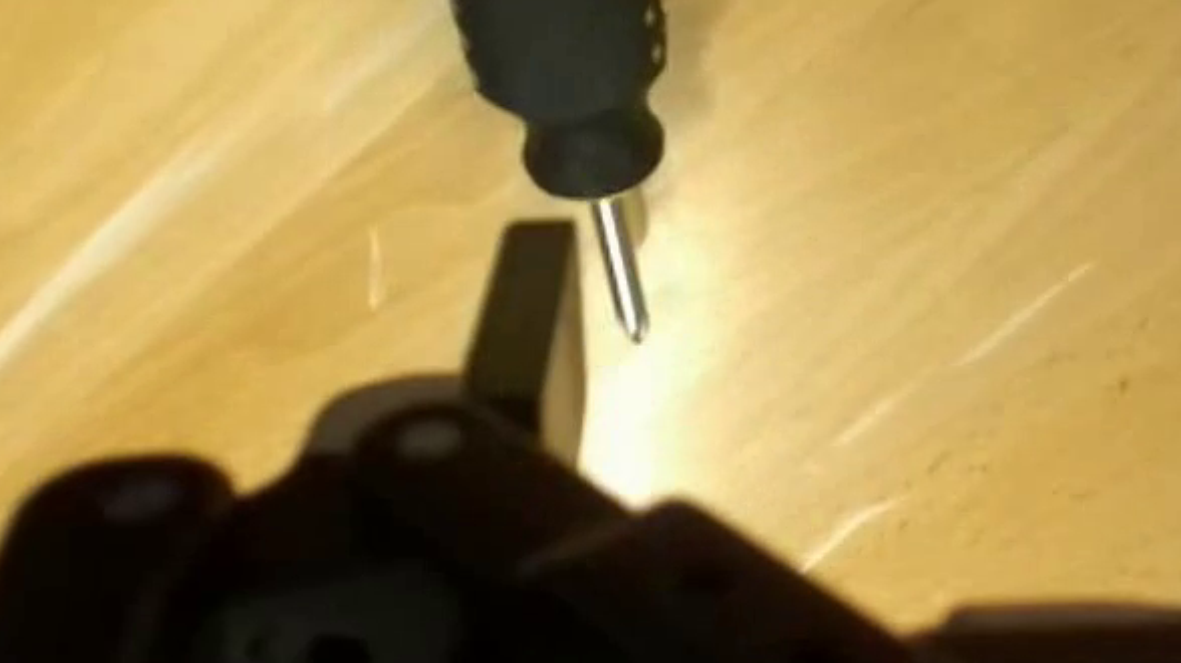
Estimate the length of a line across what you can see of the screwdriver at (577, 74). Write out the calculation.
Actual size ≈ 3.4 cm
Opposite edges: (481, 94), (666, 57)
Size in pixels = sqrt((666 - 481)^2 + (94 - 57)^2) = 189 px
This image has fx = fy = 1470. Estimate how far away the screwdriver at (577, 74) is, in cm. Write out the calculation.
Distance from the camera = focal length * actual size / size in pixels = 1470 * 3.4 / 189 = 26.4 cm
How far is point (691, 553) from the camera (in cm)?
9.1
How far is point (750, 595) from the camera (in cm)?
8.7
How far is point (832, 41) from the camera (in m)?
0.30
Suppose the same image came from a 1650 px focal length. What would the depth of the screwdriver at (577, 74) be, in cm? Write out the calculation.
Distance from the camera = focal length * actual size / size in pixels = 1650 * 3.4 / 189 = 29.7 cm
